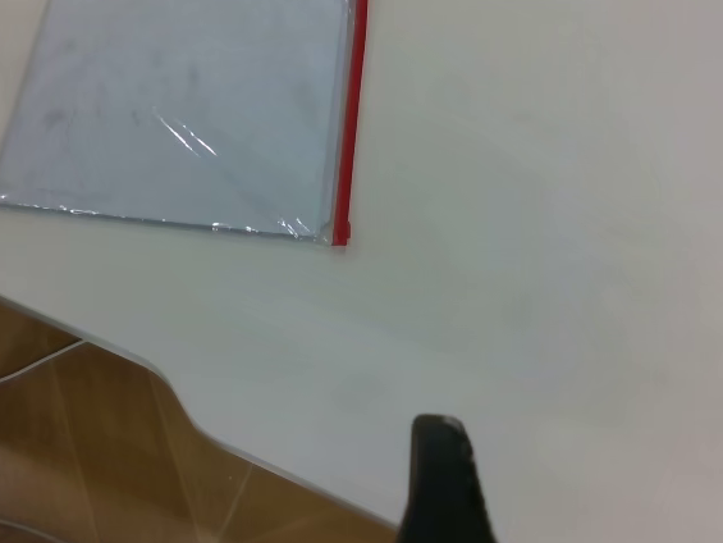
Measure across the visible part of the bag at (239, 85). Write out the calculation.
Actual size ≈ 23.3 cm
Opposite edges: (27, 67), (357, 95)
Size in pixels = √((357 − 27)² + (95 − 67)²) = 331 px
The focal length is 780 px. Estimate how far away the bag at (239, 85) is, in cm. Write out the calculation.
Distance = focal length × actual size / size in pixels = 780 × 23.3 / 331 = 54.9 cm
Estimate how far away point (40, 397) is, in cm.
118.8
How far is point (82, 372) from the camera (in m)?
1.204
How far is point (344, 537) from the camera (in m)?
1.110
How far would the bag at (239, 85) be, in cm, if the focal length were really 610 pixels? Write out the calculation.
Distance = focal length × actual size / size in pixels = 610 × 23.3 / 331 = 42.9 cm
